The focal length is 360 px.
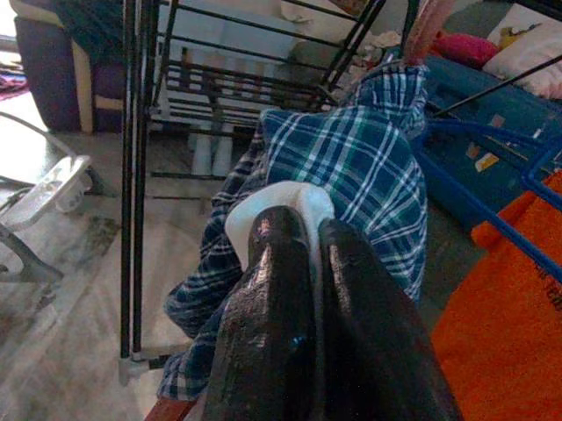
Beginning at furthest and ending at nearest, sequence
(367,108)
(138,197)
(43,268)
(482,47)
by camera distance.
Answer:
(482,47)
(43,268)
(138,197)
(367,108)

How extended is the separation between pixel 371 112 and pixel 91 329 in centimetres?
79.9

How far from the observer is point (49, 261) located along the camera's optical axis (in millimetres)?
833

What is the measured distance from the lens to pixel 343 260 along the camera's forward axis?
0.228ft

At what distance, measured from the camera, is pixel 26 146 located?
44.45 inches

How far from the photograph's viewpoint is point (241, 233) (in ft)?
0.375

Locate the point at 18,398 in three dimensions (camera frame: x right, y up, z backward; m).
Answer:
(-0.456, -0.327, -0.611)

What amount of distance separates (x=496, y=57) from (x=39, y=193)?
110.5 centimetres

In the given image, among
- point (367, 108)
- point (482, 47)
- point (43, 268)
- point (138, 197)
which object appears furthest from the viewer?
point (482, 47)

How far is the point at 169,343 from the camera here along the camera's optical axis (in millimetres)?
757

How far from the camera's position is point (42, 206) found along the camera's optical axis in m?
0.746

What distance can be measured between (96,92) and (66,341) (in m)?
0.854

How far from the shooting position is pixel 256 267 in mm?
69

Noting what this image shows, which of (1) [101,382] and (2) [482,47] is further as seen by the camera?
(2) [482,47]

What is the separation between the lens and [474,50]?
2.885ft

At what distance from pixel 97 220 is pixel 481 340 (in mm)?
939

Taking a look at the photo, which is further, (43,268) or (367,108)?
(43,268)

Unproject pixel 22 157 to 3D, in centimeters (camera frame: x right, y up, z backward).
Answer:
(-79.9, 16.1, -108.0)

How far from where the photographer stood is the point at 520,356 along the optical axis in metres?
0.432

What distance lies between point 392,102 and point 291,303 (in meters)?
0.105

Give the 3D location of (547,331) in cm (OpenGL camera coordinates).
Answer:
(31.2, -14.3, -41.3)

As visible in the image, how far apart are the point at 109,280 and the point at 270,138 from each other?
845 mm

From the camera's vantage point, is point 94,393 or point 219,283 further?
point 94,393
